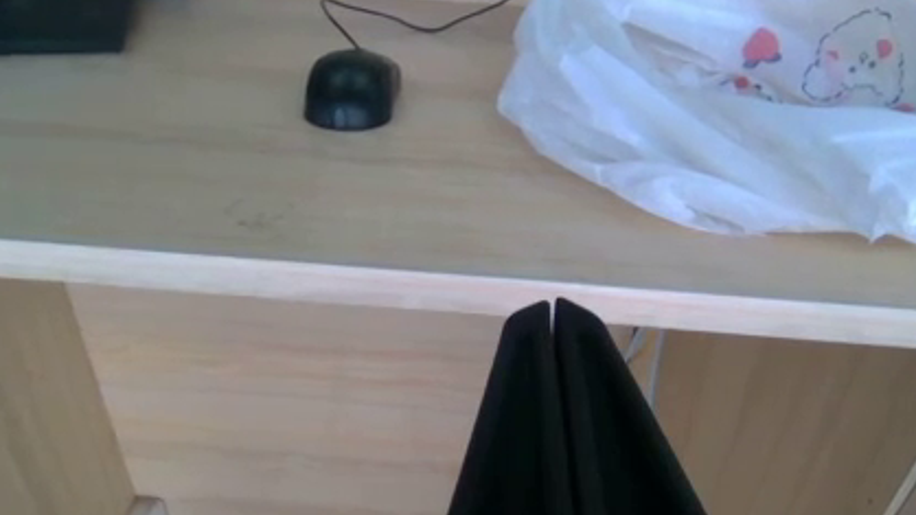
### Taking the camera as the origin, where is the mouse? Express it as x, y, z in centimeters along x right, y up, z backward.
(-8.2, 15.5, -41.2)

